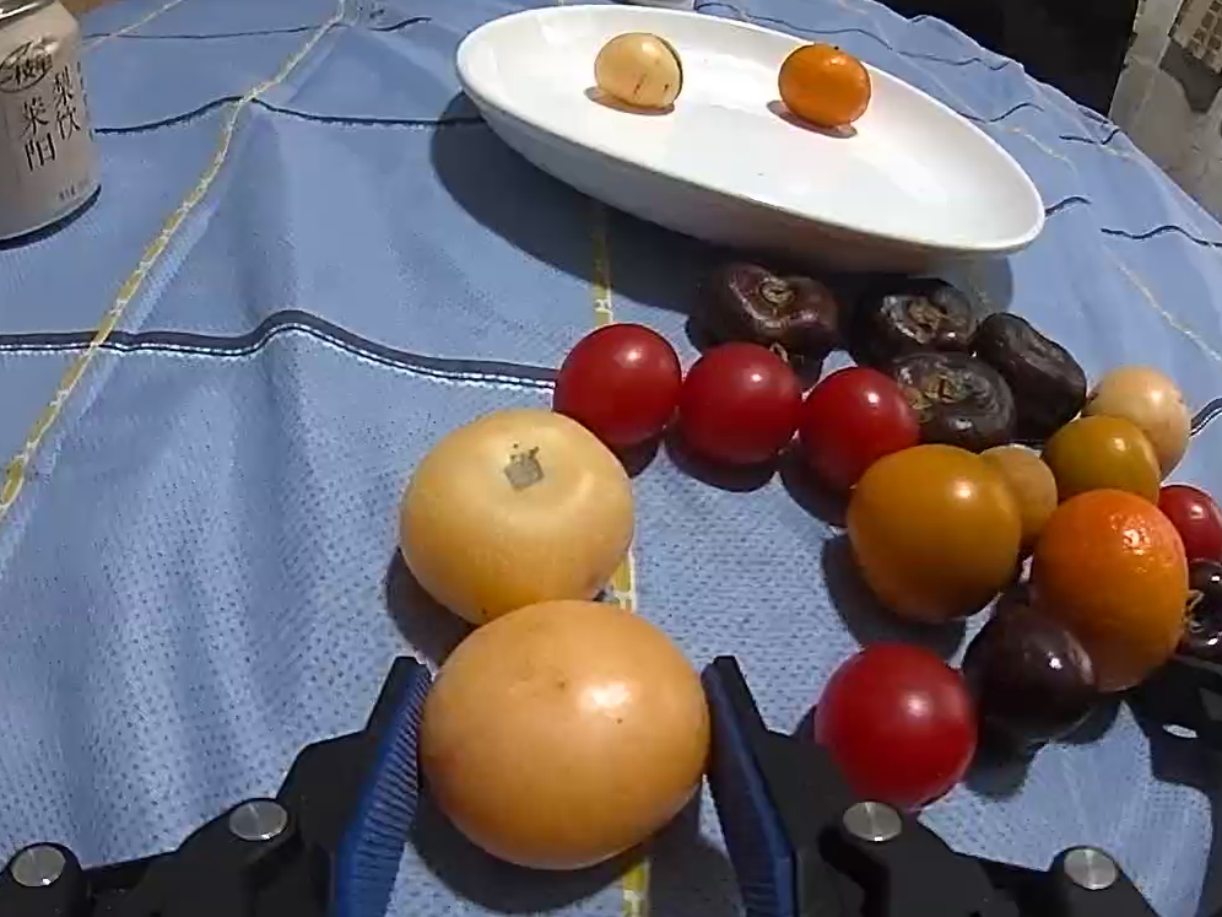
The pale yellow round fruit at (x=562, y=716) has a depth from the camera of 9.9 cm.
The pale yellow round fruit at (x=562, y=716) has a width of 4.2 cm.
